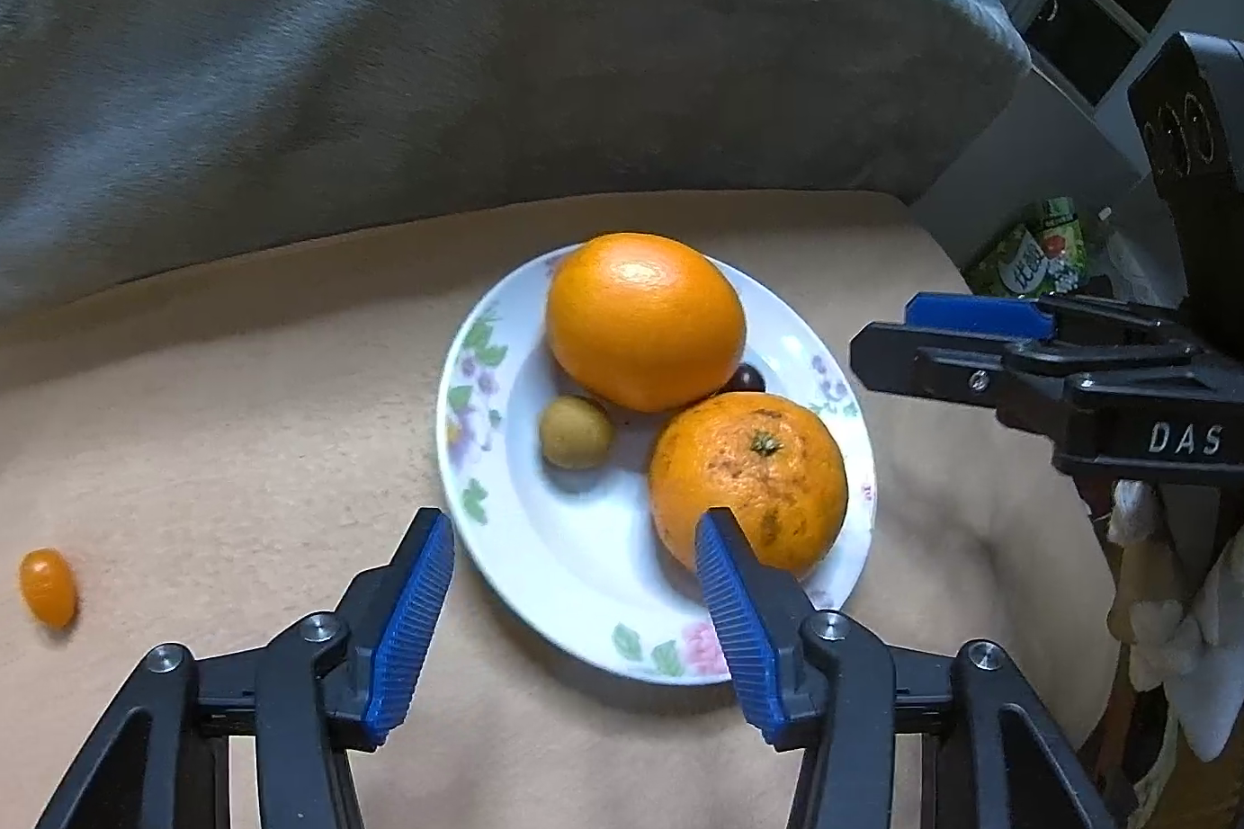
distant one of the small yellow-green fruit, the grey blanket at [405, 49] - The small yellow-green fruit.
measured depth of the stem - 16.1cm.
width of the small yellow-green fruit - 2.6cm.
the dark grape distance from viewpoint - 20.3cm.
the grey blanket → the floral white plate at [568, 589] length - 17.5cm.
